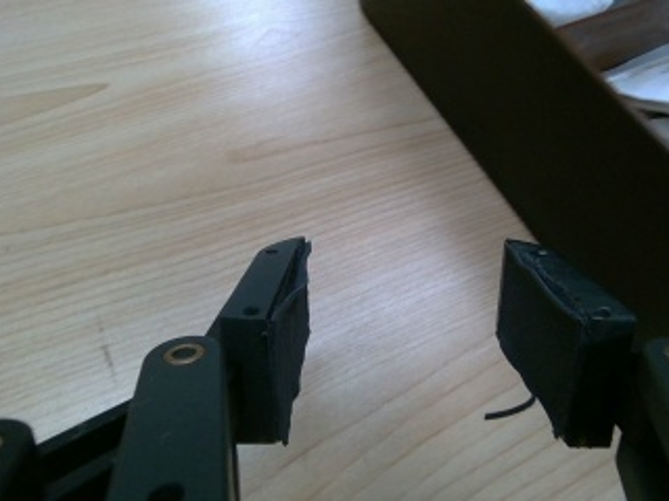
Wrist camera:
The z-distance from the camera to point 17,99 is 18.2cm.
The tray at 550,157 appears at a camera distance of 13.7cm.
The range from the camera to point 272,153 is 17.5cm.
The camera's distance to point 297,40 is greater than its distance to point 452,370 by 6.3cm.
